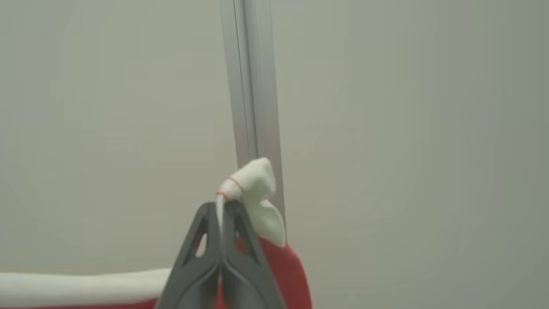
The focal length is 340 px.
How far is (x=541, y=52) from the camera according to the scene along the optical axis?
401mm

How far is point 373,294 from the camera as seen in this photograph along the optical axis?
1.524 ft

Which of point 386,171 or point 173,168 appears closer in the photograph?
point 386,171

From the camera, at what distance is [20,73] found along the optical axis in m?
0.545

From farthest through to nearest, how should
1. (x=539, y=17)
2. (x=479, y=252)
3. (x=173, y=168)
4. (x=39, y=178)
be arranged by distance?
(x=39, y=178) > (x=173, y=168) > (x=479, y=252) > (x=539, y=17)

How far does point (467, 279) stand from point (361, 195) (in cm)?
15.7

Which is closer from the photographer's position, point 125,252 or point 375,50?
point 375,50

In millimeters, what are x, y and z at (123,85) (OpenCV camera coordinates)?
(-235, -109, 512)

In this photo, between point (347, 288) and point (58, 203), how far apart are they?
505 millimetres

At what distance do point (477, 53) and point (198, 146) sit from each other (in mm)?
351

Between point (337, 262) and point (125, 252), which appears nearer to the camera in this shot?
point (337, 262)

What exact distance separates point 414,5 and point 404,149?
0.159 m

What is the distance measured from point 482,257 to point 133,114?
503 millimetres

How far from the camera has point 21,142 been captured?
0.565m

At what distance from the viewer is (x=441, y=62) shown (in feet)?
1.375

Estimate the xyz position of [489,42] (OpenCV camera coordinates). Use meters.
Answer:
(0.224, -0.117, 0.409)

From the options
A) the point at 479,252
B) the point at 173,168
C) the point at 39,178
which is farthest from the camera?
the point at 39,178

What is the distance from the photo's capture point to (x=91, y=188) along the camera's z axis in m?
0.548

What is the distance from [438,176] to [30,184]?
654 millimetres

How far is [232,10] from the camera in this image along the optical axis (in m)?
0.466

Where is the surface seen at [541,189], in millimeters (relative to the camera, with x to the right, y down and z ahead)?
(286, 39, 415)

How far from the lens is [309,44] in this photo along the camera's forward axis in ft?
1.456

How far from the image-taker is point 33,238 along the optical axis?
23.08 inches
